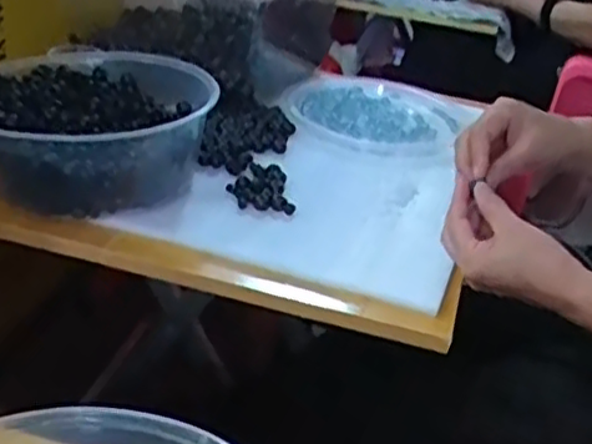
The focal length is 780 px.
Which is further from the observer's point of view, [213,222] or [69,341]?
[69,341]

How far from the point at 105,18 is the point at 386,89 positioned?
14.48 inches

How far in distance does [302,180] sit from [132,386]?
13.37 inches

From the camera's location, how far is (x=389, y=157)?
84.6 cm

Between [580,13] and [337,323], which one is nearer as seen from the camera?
[337,323]

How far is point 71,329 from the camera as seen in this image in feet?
3.61

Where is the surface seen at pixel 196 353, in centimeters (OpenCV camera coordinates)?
(-11.4, 15.0, 88.9)

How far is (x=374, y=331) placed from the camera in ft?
2.02

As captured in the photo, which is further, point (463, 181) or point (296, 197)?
point (296, 197)

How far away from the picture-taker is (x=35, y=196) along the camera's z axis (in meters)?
0.66

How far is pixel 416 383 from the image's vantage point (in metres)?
0.66

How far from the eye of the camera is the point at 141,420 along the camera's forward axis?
0.37 m

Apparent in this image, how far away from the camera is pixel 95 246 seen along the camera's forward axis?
2.151 ft

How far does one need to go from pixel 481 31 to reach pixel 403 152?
1.967 ft

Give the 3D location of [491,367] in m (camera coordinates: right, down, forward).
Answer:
(0.170, 0.126, 0.673)

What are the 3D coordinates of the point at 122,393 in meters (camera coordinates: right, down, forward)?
(-0.203, 0.201, 0.915)

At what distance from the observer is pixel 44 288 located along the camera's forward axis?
109.2 centimetres

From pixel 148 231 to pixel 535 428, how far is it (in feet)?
1.19

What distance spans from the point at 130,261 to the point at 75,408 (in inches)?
11.02

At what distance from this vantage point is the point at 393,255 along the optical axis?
705 mm

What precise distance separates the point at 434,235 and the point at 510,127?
0.12 metres

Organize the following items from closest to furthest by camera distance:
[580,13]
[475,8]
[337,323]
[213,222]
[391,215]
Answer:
[337,323] → [213,222] → [391,215] → [580,13] → [475,8]

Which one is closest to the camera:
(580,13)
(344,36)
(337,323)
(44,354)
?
(337,323)
